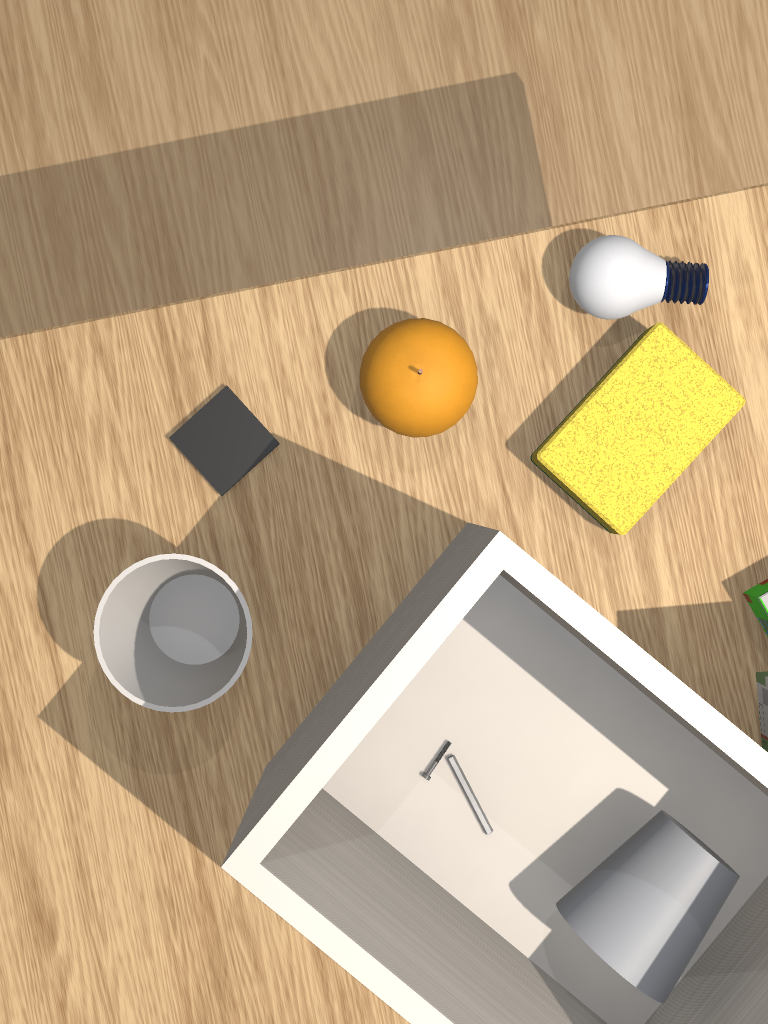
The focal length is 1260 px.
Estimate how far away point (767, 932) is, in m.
0.746
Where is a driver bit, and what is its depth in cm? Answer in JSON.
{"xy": [470, 794], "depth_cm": 79.1}
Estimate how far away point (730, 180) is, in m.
1.687
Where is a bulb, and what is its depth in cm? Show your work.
Location: (631, 278)
Edge pixels: (569, 277), (708, 277)
Span in pixels = 708 - 569 = 139 px
Real span ≈ 8.4 cm
Distance from the camera = focal length × real span / span in pixels = 1260 × 8.4 / 139 = 76.1 cm
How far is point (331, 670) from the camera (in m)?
0.798
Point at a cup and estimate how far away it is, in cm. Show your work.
Location: (173, 633)
Edge pixels: (173, 554), (173, 711)
Span in pixels = 711 - 554 = 157 px
Real span ≈ 8.9 cm
Distance from the camera = focal length × real span / span in pixels = 1260 × 8.9 / 157 = 71.4 cm
